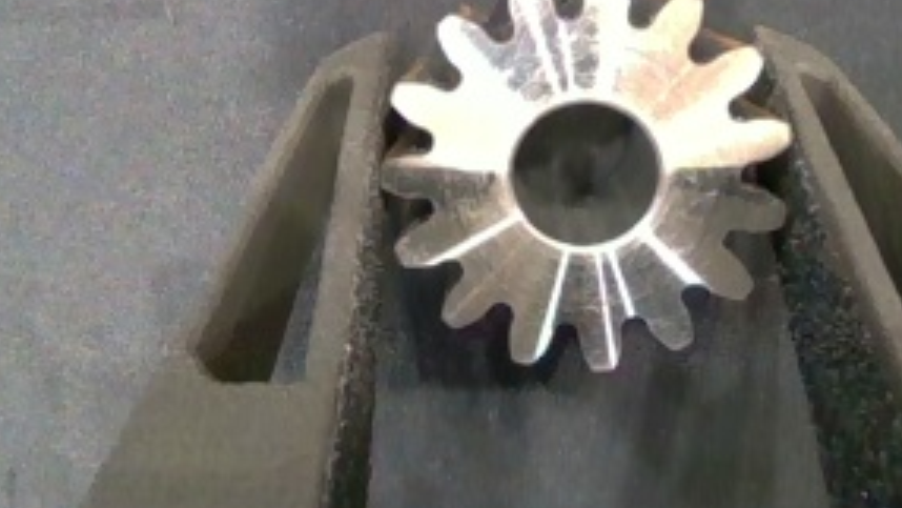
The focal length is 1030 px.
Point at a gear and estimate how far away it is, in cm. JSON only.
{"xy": [588, 159], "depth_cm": 10.9}
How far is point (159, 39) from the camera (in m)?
0.128
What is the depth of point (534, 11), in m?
0.104
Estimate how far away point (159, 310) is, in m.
0.133
